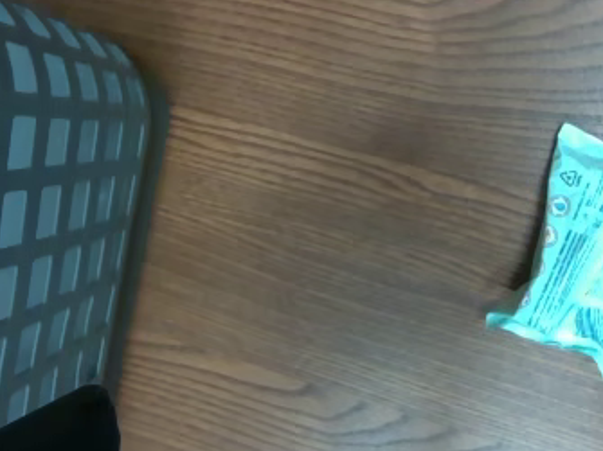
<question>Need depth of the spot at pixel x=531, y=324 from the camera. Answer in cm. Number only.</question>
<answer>32</answer>
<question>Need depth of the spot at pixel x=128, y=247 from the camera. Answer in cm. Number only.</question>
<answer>42</answer>
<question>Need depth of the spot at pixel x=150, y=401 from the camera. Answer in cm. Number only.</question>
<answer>46</answer>
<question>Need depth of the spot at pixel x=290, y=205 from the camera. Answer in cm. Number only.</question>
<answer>40</answer>
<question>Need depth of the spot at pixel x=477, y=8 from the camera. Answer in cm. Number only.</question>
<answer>34</answer>
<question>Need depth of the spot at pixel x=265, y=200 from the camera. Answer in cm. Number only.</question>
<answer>40</answer>
